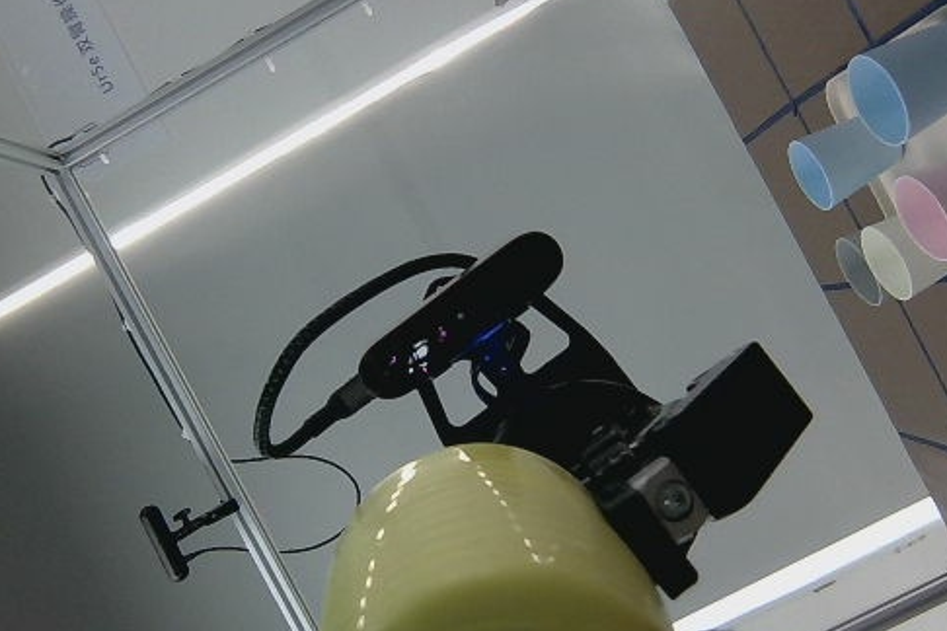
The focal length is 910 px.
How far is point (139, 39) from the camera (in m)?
2.691
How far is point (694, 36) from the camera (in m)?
1.270
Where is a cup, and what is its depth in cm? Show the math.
Position in the image: (912, 78)
Edge pixels: (906, 36), (941, 116)
Apparent span = sqrt((941 - 906)^2 + (116 - 36)^2) = 87 px
True span: about 6.5 cm
Depth = focal length * true span / apparent span = 910 * 6.5 / 87 = 68.0 cm
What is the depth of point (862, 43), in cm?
84.9
